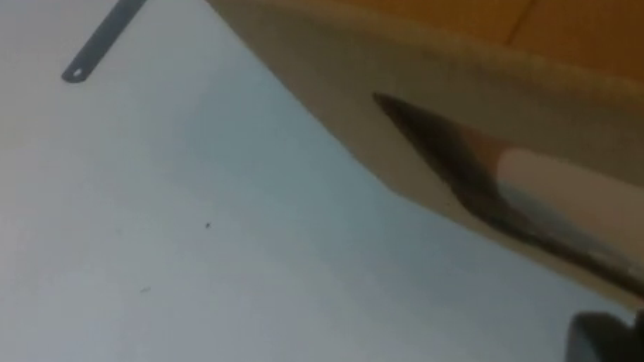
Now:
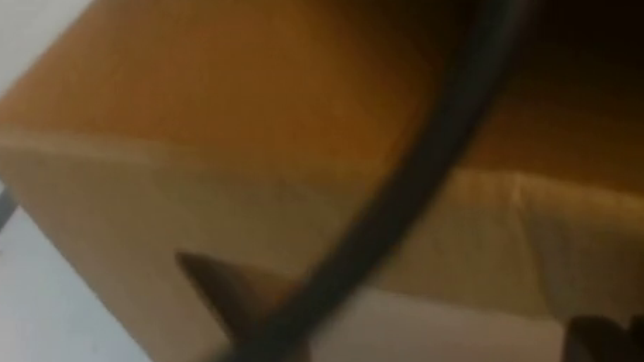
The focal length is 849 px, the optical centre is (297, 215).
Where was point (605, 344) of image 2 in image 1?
on the gripper
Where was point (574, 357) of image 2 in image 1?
on the gripper
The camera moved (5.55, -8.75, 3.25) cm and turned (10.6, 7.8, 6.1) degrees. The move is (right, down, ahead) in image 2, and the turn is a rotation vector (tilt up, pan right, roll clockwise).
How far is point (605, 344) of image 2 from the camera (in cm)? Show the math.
Same point in image 1: it moves with the camera, so can't triangulate
Estimated depth ≈ 9.6 cm
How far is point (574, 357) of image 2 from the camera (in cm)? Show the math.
Same point in image 1: it moves with the camera, so can't triangulate
Estimated depth ≈ 10.7 cm
